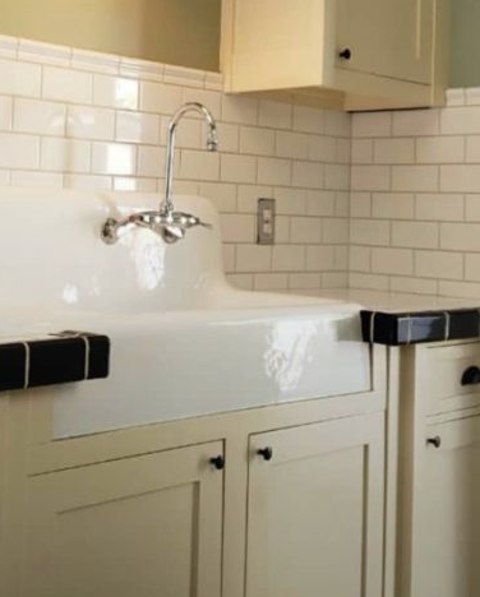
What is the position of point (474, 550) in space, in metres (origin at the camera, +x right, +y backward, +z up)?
(0.54, -2.75, -0.59)

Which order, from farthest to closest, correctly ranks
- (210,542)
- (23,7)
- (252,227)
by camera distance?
(252,227) > (23,7) > (210,542)

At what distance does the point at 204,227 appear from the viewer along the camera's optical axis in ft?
8.97

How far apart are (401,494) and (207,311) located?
2.43 feet

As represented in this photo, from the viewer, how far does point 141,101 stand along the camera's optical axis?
106 inches

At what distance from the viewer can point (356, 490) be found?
2.41 m

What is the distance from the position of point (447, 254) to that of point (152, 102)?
38.9 inches

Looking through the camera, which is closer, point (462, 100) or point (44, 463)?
point (44, 463)

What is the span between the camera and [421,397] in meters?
2.54

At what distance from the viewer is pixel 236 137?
296cm

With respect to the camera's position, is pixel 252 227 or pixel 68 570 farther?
pixel 252 227

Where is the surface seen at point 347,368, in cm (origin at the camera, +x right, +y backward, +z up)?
(22, -236, -14)

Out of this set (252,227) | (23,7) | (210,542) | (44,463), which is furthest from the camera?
(252,227)

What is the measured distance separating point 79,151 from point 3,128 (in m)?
0.23

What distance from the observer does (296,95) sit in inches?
121

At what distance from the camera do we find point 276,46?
9.25ft

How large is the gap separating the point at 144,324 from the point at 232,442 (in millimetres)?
327

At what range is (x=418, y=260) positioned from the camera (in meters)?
3.24

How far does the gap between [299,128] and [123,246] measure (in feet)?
2.89

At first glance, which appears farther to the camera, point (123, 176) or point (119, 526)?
point (123, 176)

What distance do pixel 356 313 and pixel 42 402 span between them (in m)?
0.91

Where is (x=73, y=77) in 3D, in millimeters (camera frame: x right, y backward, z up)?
(-384, -2514, 511)

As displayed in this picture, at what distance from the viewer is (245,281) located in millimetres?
3001
